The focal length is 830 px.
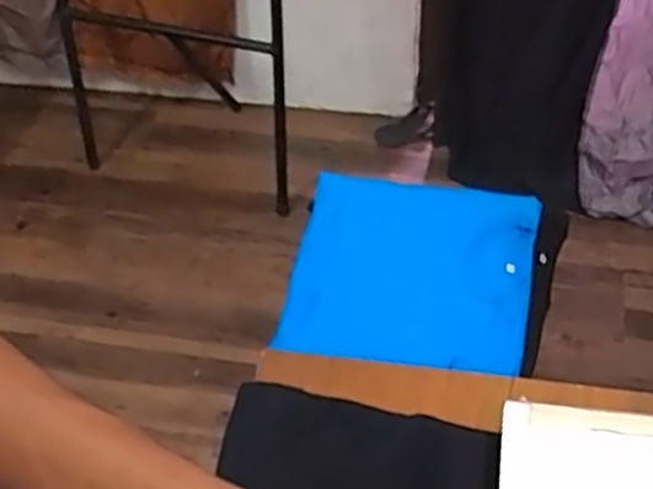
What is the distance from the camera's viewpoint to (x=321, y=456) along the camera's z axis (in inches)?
28.57

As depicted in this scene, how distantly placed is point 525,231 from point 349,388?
52.6 centimetres

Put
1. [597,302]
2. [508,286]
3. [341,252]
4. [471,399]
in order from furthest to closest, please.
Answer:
1. [597,302]
2. [341,252]
3. [508,286]
4. [471,399]

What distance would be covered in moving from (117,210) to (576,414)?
1.69 metres

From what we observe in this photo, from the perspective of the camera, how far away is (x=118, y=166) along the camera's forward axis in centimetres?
225.4

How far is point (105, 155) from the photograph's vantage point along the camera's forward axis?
2.28 meters

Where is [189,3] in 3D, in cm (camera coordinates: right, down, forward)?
(-31.4, -55.7, 192.5)

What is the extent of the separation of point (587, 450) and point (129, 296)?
148.4cm

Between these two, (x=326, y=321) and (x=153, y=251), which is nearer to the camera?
(x=326, y=321)

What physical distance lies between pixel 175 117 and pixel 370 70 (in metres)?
0.58

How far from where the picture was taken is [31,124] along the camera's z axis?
2401 millimetres

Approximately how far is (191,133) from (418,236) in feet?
4.03

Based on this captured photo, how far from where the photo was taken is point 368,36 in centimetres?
203.6

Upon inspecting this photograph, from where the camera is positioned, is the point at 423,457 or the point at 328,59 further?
the point at 328,59

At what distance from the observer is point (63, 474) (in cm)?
37.8

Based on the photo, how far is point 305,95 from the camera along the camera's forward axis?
2.27m

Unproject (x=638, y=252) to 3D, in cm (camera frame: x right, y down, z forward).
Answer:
(74.3, 1.9, 195.0)

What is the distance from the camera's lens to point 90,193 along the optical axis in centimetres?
217.5

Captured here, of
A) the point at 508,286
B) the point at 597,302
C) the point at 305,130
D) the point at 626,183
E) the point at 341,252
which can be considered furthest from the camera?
the point at 305,130

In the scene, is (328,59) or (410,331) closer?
(410,331)

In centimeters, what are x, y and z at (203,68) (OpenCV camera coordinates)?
(-31.1, -44.6, 210.9)

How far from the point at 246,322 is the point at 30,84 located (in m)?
1.14

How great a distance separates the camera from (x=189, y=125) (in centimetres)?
233.1
